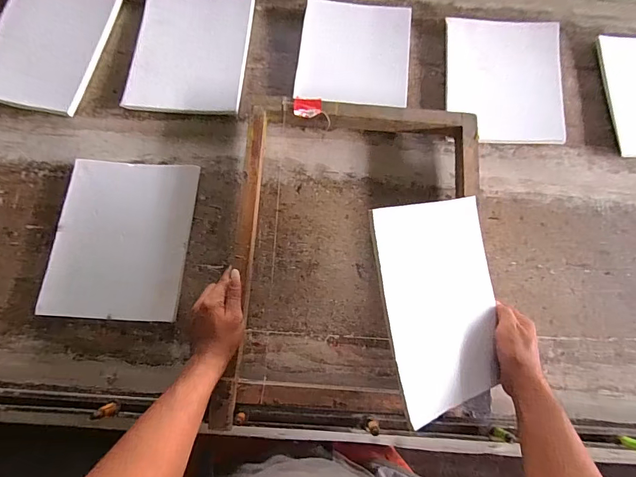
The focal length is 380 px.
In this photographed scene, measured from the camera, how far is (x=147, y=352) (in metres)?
0.604

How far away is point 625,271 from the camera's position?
0.652 metres

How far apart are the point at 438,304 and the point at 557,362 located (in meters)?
0.270

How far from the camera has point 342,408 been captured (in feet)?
1.819

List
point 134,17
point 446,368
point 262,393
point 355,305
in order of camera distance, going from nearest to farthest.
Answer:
point 446,368 → point 262,393 → point 355,305 → point 134,17

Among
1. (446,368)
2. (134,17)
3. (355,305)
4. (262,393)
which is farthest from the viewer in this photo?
(134,17)

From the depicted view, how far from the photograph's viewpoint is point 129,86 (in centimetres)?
69.7

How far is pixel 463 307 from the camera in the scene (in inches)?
20.94

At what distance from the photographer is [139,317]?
61.2 centimetres

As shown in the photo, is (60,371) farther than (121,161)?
No

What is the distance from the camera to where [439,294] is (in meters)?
0.518

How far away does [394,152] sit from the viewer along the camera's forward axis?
28.10 inches

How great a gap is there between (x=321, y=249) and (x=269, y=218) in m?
0.106

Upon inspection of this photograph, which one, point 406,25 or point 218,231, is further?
point 406,25

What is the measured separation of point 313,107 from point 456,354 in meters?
0.454

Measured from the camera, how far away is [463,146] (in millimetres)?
652

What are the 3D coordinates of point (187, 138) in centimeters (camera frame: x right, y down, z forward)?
(-23.9, -18.4, 69.7)

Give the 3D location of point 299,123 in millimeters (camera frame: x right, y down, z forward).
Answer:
(-32, -204, 671)

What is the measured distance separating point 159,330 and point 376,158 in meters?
0.478

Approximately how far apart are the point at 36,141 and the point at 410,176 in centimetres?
67.0

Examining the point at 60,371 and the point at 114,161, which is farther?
the point at 114,161

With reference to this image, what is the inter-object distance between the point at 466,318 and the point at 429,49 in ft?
1.771

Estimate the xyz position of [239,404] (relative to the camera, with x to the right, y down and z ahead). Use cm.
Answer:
(-11.2, 23.6, 54.1)
